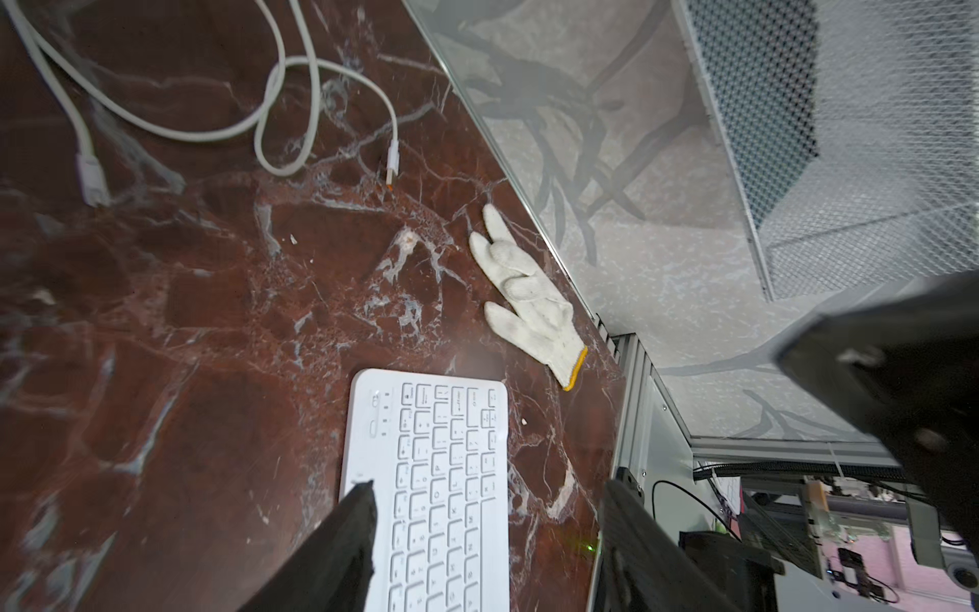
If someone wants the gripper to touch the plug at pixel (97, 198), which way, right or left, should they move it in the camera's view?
Left
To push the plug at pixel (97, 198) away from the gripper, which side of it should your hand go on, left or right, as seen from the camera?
Right
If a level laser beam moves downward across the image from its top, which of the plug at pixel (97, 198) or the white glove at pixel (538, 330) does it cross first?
The plug
